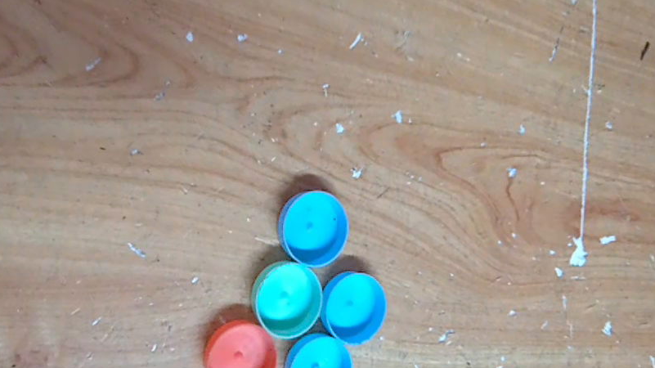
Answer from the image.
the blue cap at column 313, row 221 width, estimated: 0.027 m
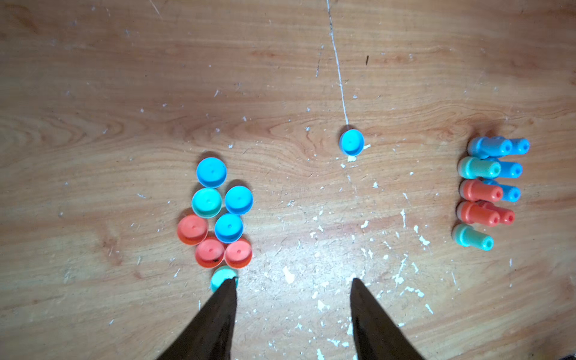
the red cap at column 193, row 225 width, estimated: 0.027 m
